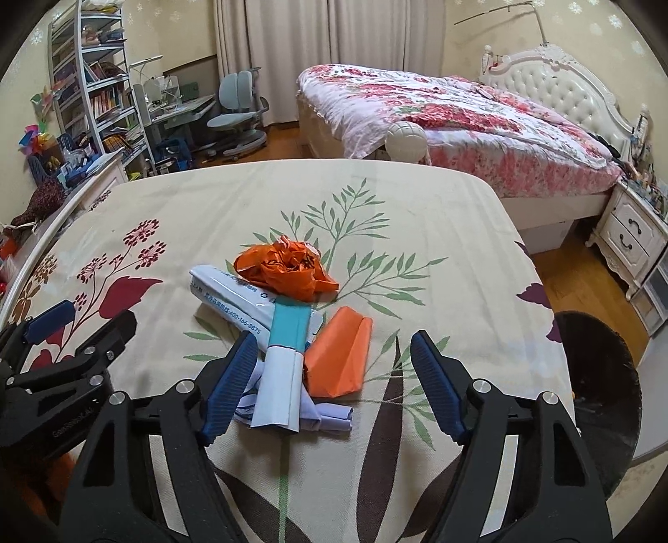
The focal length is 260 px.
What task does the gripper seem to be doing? It seems to be picking up wrappers from the table, perhaps to throw them away.
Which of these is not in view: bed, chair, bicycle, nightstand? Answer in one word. Bicycle
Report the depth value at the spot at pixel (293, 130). approx. 241.8 cm
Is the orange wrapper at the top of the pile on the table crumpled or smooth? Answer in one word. Crumpled
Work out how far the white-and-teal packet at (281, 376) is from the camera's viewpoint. approx. 11.3 cm
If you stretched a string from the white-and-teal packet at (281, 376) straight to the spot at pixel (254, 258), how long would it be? approx. 8.1 cm
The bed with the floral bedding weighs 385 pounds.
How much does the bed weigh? The bed weighs 385 pounds.
